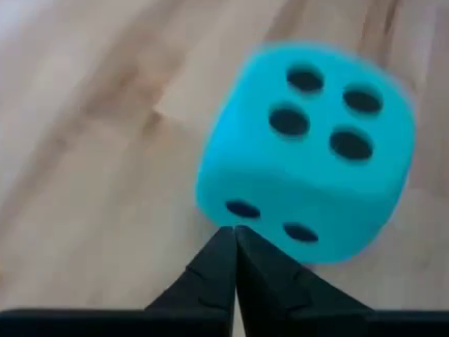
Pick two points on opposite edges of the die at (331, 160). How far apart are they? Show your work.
Physical size: about 7.6 cm
Opposite edges: (221, 111), (400, 191)
Apparent size = sqrt((400 - 221)^2 + (191 - 111)^2) = 196 px
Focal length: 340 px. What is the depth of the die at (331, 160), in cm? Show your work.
Depth = focal length * physical size / apparent size = 340 * 7.6 / 196 = 13.2 cm
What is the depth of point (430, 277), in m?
0.191
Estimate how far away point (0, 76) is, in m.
0.232
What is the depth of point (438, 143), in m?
0.237
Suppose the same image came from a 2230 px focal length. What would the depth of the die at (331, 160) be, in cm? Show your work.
Depth = focal length * physical size / apparent size = 2230 * 7.6 / 196 = 86.5 cm
